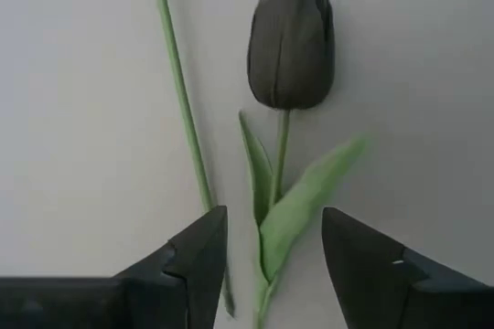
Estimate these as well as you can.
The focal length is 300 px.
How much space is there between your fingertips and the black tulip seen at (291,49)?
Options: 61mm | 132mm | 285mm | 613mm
61mm
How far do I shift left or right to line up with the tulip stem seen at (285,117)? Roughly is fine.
right by 7mm
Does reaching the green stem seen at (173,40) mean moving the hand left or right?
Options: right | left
left
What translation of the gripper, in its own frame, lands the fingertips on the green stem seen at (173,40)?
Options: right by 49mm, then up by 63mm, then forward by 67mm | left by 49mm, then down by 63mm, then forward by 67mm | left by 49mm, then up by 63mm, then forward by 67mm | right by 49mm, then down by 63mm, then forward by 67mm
left by 49mm, then up by 63mm, then forward by 67mm
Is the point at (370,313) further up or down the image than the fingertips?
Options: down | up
down
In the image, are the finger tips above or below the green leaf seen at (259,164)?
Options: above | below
below
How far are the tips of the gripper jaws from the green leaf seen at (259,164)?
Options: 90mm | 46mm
46mm
